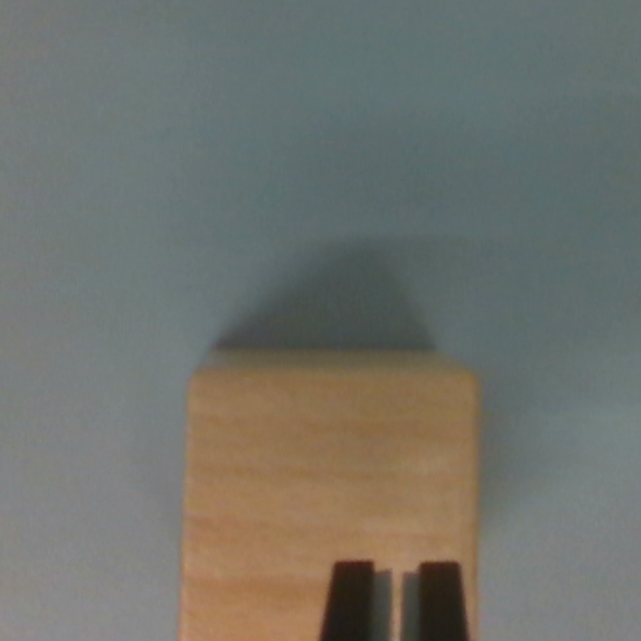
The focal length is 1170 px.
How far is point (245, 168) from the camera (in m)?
0.218
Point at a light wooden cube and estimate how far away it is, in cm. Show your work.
Pixel: (326, 455)
Endpoints: (185, 500), (476, 504)
Size in the image = sqrt((476 - 185)**2 + (504 - 500)**2) = 291 px
True size ~ 4.4 cm
Distance from the camera = focal length * true size / size in the image = 1170 * 4.4 / 291 = 17.7 cm
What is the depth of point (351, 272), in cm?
22.0
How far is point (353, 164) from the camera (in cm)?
22.1
